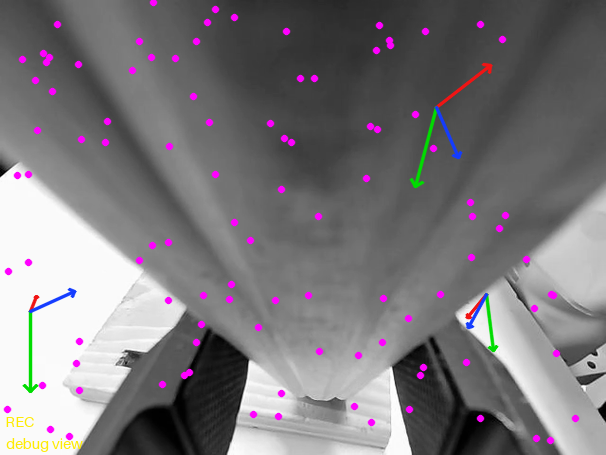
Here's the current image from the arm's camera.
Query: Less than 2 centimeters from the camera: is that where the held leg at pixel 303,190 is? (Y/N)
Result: N
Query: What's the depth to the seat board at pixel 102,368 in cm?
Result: roughly 17.8 centimeters
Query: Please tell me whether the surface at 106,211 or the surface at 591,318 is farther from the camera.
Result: the surface at 591,318
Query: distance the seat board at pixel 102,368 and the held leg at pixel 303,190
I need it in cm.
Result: roughly 20.5 centimeters
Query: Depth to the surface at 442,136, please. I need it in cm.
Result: roughly 3.7 centimeters
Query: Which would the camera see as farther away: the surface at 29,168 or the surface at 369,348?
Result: the surface at 369,348
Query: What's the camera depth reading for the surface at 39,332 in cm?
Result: roughly 25.4 centimeters
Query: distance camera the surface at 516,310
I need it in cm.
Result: roughly 26.9 centimeters
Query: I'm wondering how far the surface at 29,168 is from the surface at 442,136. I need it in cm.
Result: roughly 5.7 centimeters
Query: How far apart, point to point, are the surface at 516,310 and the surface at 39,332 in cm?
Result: roughly 43.5 centimeters
